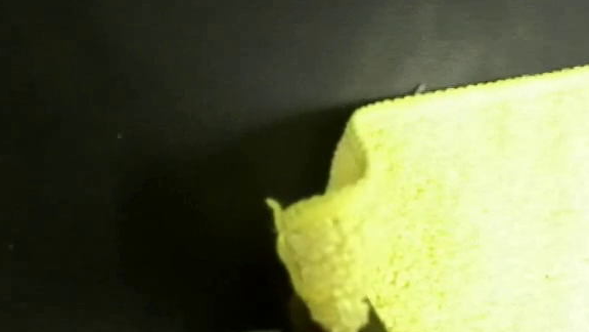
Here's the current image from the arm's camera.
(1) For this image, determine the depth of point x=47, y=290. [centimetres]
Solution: 15.6
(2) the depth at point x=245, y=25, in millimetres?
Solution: 169
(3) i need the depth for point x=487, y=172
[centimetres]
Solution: 17.9
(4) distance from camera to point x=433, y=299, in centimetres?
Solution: 17.6
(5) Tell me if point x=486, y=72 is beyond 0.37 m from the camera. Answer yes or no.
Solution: no
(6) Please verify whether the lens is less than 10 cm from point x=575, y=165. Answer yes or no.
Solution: no
